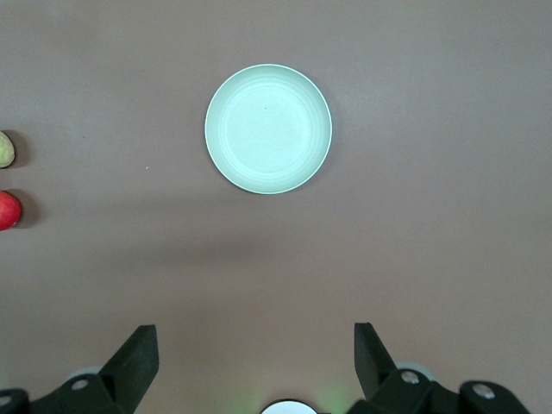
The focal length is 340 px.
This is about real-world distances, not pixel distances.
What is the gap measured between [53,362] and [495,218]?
0.961 metres

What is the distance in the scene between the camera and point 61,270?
26.60 inches

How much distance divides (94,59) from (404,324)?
78.3 centimetres

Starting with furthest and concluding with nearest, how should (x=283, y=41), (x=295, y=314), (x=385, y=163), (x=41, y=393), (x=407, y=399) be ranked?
(x=41, y=393), (x=295, y=314), (x=385, y=163), (x=283, y=41), (x=407, y=399)

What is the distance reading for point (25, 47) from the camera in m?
0.594

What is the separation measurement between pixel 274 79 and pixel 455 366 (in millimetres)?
687

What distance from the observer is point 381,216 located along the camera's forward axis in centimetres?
63.8

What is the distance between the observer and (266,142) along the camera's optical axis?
614mm

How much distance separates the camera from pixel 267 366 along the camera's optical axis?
706 millimetres

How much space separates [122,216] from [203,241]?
0.164 m

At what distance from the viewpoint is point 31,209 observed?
65.2cm

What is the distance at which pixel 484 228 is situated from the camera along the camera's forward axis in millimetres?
638

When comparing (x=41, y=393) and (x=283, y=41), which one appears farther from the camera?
(x=41, y=393)

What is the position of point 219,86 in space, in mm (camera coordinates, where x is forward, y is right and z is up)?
(600, -106, 219)

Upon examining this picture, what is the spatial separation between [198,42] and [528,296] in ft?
2.619

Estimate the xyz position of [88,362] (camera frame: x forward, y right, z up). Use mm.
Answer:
(715, -411, -334)

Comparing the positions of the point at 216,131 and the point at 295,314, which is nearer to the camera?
the point at 216,131

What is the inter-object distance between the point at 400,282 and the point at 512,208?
0.253 metres

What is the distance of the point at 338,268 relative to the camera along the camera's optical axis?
66.0 centimetres

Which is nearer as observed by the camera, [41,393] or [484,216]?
[484,216]

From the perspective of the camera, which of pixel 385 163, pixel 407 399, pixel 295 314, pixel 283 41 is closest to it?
pixel 407 399

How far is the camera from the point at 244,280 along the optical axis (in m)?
0.670

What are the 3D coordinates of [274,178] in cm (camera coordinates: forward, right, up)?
(62.0, -0.6, 5.4)
